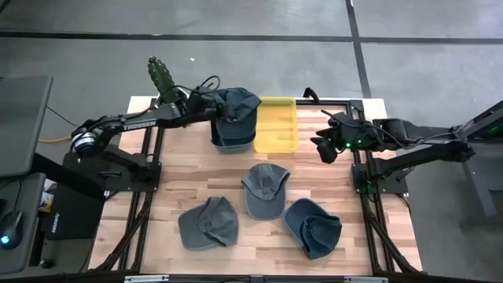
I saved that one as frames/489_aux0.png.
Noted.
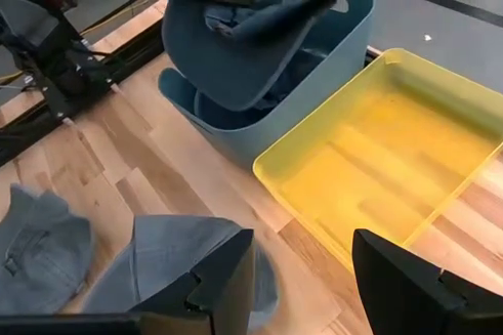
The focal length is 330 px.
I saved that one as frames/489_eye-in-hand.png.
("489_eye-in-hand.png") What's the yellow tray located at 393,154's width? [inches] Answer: approximately 10.0 in
